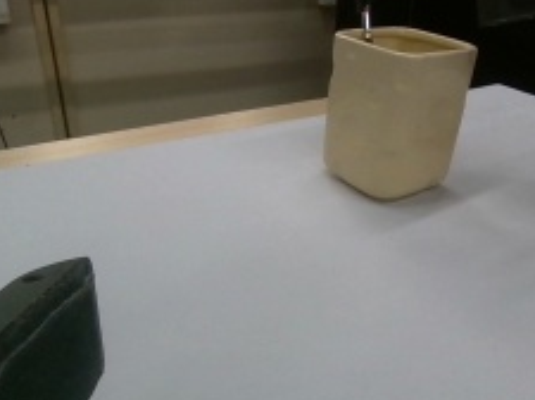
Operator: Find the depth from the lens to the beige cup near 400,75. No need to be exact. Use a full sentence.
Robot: Measured from the camera, the beige cup near 400,75 is 33 centimeters away.
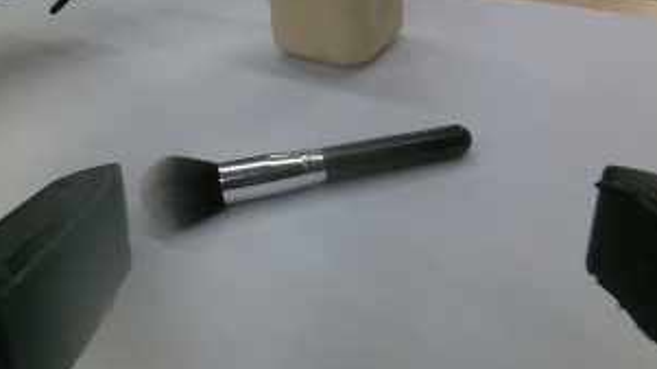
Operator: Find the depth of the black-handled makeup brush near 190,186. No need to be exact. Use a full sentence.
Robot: Measured from the camera, the black-handled makeup brush near 190,186 is 22 centimeters away.
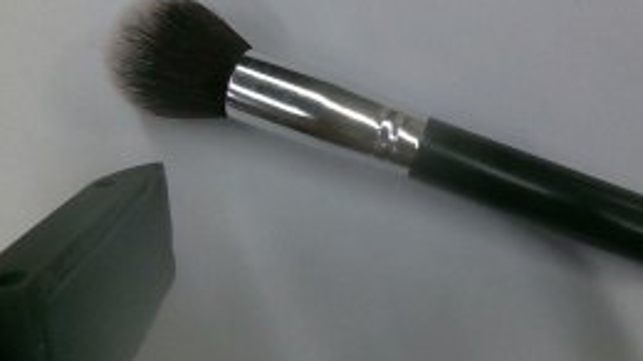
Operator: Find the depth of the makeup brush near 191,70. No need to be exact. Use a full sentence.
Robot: Measured from the camera, the makeup brush near 191,70 is 14 centimeters away.
